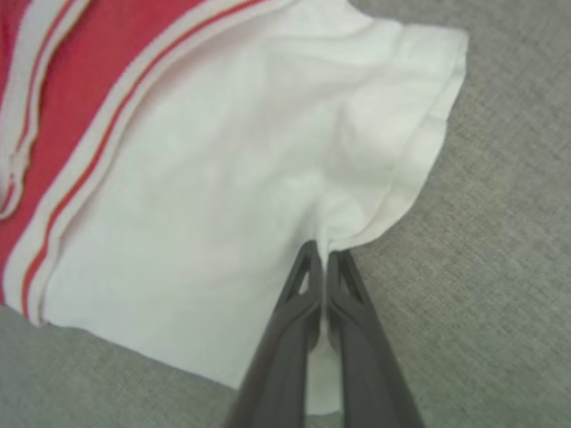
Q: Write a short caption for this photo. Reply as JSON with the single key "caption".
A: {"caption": "A gripper pinching a piece of fabric on a plain grey surface"}
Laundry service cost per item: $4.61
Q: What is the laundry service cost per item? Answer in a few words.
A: $4.61 per item
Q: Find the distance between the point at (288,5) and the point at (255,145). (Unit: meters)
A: The 3D distance between the point at (288,5) and the point at (255,145) comes to 0.046 meters.
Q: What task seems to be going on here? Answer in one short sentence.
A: The gripper seems to be handling a cloth item, perhaps to fold or straighten it.
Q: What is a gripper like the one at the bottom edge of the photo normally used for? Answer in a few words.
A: Grasping and holding objects
